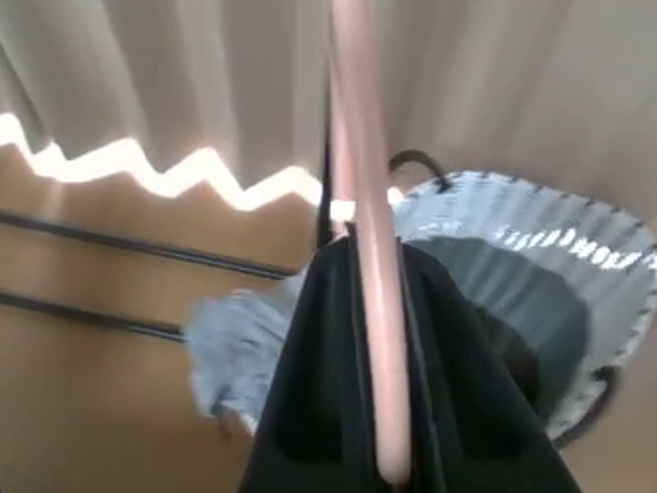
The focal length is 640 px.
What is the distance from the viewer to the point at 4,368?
42.42 inches

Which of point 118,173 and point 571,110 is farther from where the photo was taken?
point 118,173

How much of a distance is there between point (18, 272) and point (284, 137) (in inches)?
21.43

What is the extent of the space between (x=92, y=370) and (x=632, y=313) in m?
0.844

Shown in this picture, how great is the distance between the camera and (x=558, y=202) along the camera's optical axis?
2.654ft

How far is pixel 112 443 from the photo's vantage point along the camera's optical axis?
3.375 feet

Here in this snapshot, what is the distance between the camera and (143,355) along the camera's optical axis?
3.604 feet

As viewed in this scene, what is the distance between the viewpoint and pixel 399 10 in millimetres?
868

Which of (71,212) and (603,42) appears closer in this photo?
(603,42)

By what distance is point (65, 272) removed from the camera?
1.165 m

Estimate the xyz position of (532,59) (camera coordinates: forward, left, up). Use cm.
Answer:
(90.6, -28.6, 25.9)

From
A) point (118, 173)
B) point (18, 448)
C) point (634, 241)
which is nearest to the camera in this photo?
point (634, 241)

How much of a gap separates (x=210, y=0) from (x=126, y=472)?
731 millimetres

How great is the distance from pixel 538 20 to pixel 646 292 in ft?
1.243

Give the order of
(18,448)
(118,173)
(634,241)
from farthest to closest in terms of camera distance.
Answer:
(118,173), (18,448), (634,241)

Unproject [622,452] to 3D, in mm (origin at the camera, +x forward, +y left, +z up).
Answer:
(1082, -514, -360)

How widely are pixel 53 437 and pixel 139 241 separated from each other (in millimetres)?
375

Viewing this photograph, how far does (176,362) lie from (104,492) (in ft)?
0.777

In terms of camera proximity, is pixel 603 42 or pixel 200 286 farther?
pixel 200 286

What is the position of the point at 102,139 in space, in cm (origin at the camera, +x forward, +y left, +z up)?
(125.4, 43.6, 20.4)

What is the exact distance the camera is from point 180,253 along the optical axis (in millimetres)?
1185

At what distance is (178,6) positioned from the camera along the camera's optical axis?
3.131 feet

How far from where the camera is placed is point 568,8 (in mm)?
830
